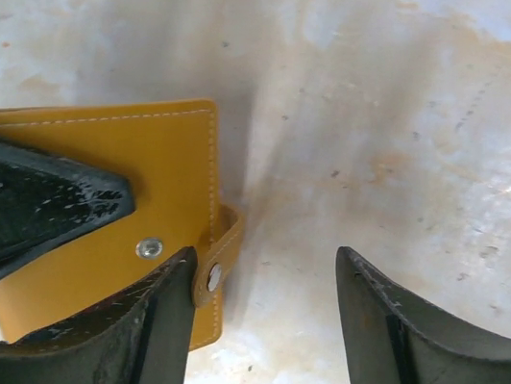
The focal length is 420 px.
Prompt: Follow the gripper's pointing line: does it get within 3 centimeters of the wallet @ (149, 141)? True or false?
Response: false

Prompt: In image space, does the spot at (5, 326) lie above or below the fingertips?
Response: below

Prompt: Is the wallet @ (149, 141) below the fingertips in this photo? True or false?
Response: false

